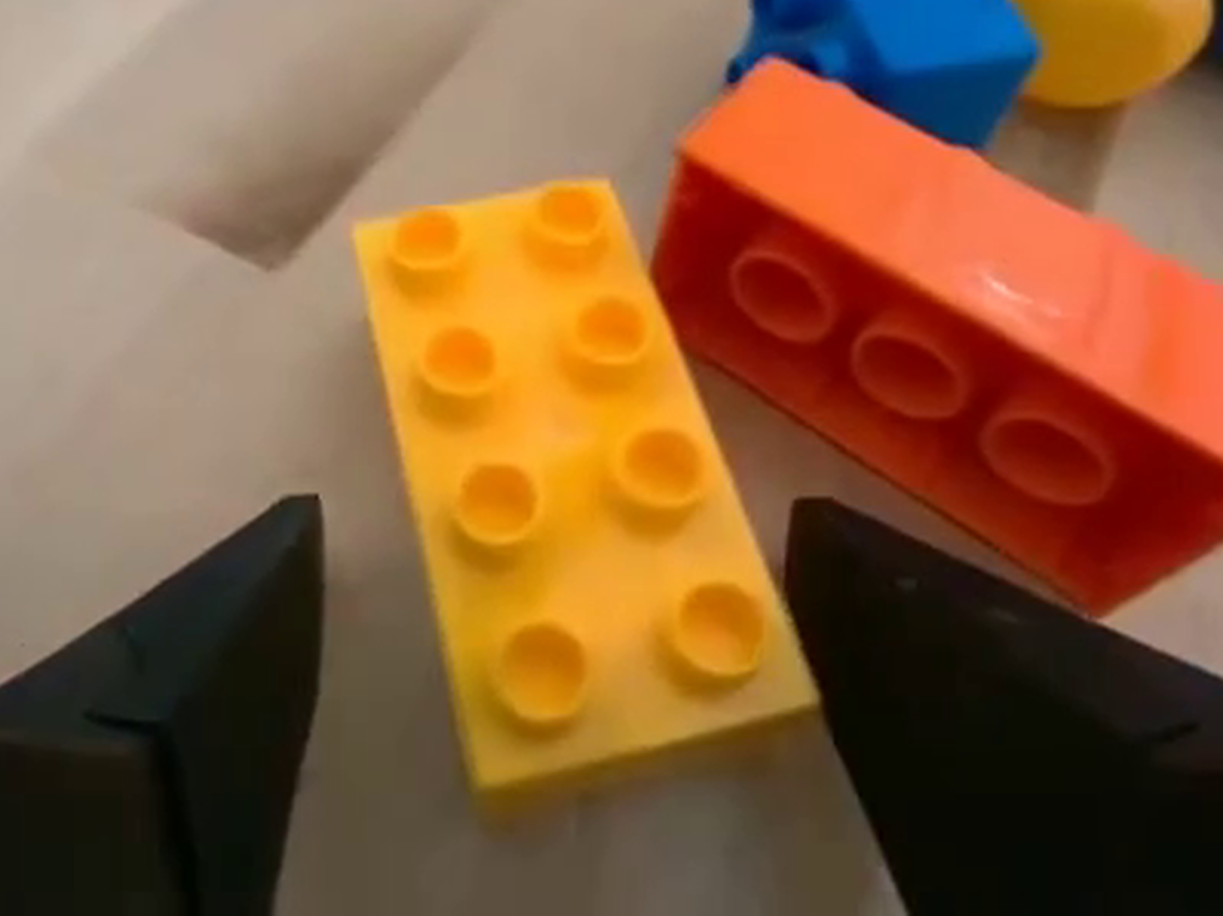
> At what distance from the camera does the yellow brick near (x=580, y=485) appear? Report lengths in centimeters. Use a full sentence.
The yellow brick near (x=580, y=485) is at a depth of 10.0 cm.
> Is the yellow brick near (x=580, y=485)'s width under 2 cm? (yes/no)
no
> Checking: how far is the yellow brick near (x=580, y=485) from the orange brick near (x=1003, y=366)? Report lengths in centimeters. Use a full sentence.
As the crow flies, the yellow brick near (x=580, y=485) to the orange brick near (x=1003, y=366) is 4.3 cm.
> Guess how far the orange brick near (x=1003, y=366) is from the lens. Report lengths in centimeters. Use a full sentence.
The z-distance from the camera to the orange brick near (x=1003, y=366) is 9.7 cm.
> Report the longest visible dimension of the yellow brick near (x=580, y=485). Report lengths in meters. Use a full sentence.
The longest visible dimension of the yellow brick near (x=580, y=485) is 0.062 m.
